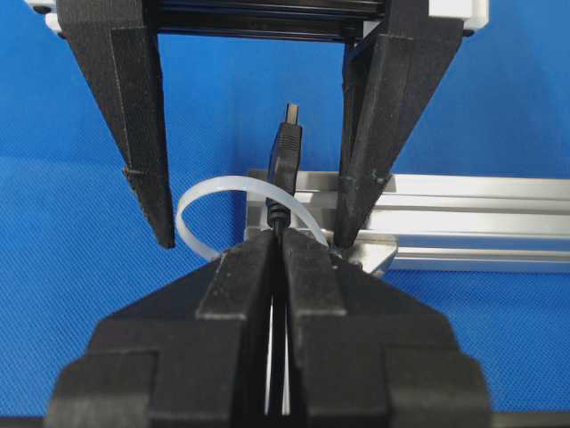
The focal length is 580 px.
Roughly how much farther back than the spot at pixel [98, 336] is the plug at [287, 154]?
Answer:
approx. 86 mm
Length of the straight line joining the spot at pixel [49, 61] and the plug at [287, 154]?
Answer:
approx. 181 mm
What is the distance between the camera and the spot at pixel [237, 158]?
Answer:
approx. 263 mm
